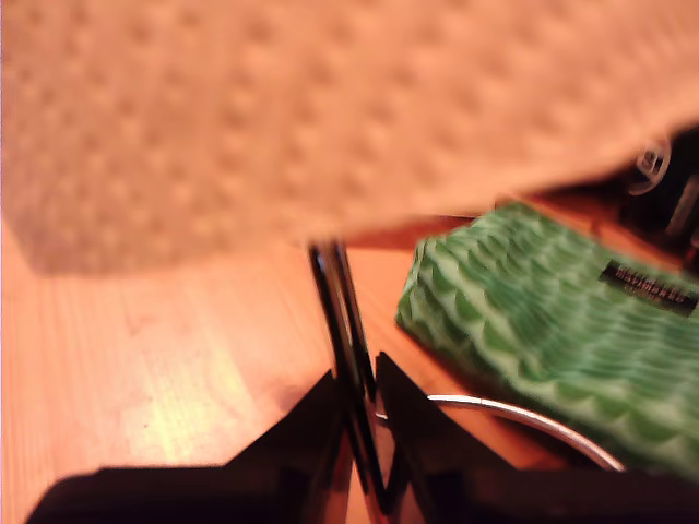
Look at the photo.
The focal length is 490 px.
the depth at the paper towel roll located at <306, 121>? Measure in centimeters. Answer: About 5.7 cm.
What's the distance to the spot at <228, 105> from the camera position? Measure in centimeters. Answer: About 5.7 cm.
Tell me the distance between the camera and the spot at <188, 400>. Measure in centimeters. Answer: About 26.3 cm.
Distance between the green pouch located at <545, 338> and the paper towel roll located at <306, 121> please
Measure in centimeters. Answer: About 22.7 cm.
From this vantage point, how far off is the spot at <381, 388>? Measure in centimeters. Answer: About 10.8 cm.
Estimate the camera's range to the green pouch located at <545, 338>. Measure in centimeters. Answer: About 25.3 cm.
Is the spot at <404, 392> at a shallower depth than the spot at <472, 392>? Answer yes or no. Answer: Yes.
